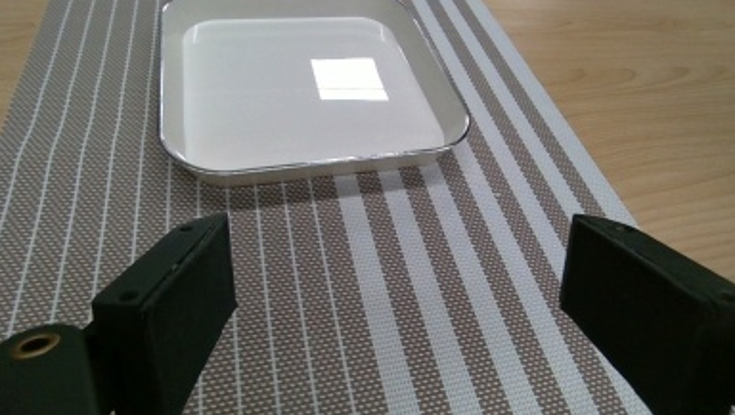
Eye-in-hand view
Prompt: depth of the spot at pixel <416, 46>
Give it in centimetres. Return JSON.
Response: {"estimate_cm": 26.8}

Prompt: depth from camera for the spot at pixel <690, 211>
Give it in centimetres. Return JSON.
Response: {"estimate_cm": 22.7}

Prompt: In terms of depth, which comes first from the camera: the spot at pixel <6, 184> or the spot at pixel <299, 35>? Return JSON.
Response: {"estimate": "spot at pixel <6, 184>"}

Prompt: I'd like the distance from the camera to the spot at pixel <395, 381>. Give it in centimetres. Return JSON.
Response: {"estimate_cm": 15.2}

